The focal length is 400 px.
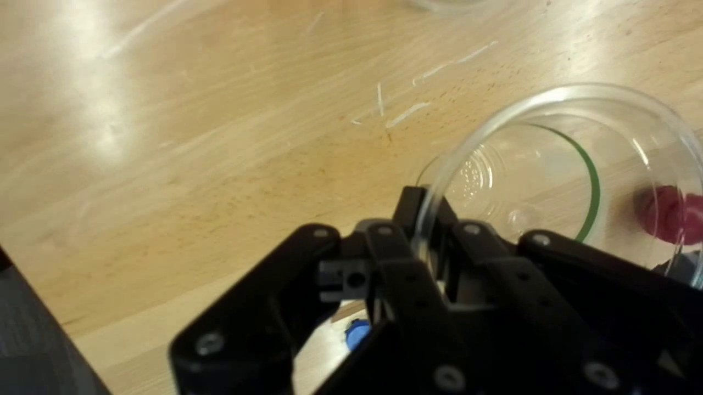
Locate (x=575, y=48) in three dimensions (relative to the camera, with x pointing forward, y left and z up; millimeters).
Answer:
(333, -185, 125)

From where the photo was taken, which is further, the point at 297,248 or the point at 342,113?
the point at 342,113

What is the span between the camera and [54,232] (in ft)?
1.217

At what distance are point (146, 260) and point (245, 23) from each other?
23.2cm

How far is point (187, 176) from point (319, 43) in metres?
0.163

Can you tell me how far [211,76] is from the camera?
0.337 metres

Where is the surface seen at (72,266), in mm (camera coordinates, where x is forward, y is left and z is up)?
(379, 262, -63)

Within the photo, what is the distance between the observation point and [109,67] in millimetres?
336

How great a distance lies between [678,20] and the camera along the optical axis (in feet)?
1.076

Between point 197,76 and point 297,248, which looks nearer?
point 297,248

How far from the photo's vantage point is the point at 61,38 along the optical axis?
330 millimetres

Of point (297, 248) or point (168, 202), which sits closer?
point (297, 248)

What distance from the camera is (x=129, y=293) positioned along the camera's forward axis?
0.385 meters

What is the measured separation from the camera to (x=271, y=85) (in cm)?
33.9

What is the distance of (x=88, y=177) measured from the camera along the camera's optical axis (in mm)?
358

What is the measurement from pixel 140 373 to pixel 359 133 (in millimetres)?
324

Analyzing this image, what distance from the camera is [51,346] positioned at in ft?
4.811

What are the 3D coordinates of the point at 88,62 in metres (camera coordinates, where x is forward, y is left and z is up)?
(0.335, 0.219, 0.114)

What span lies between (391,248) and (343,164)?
24.4 cm

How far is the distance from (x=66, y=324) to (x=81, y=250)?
0.264 ft

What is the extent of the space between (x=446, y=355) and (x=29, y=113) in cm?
41.3
